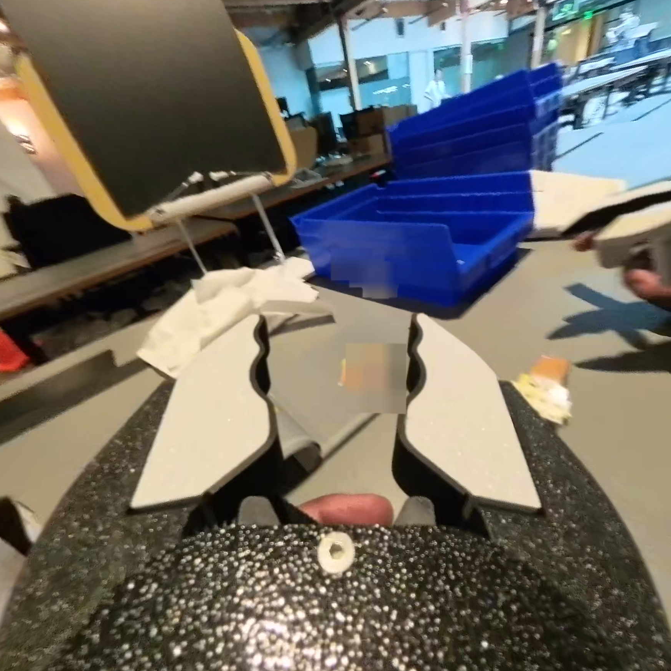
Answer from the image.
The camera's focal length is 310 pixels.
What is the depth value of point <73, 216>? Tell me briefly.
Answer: Around 241.0cm.
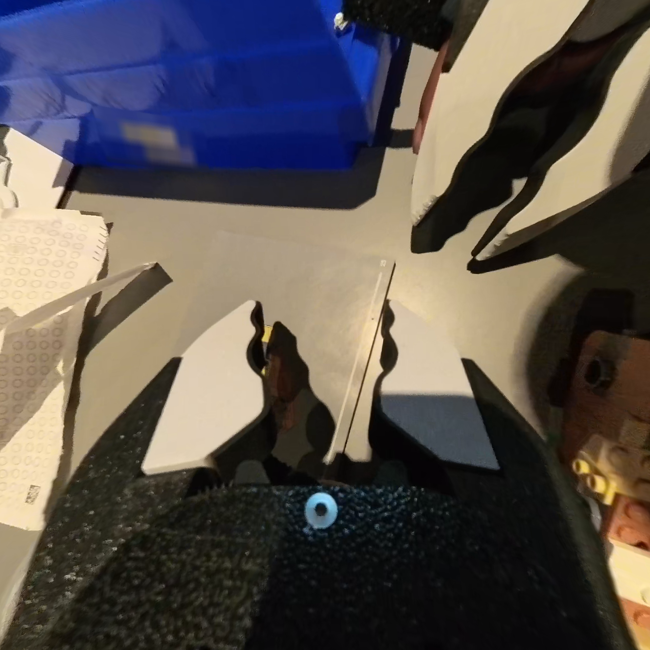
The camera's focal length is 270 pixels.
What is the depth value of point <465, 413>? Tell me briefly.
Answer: Around 7.2cm.
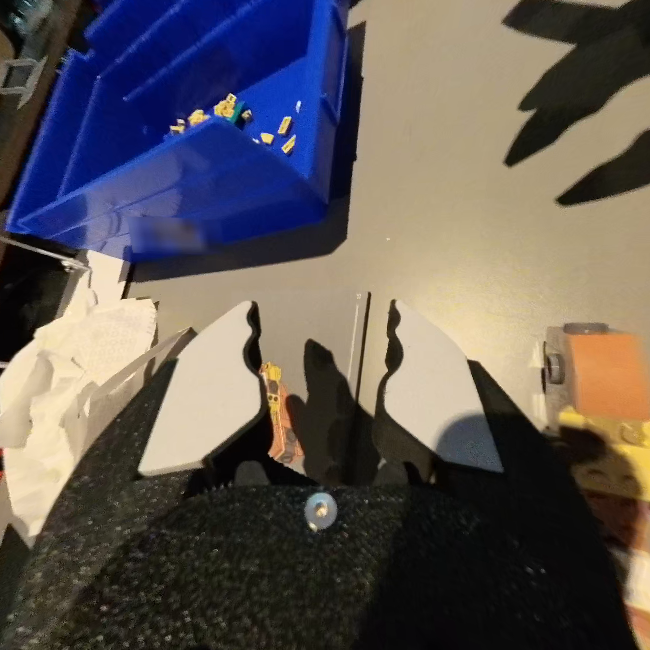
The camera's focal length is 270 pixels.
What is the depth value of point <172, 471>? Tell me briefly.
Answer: Around 5.9cm.
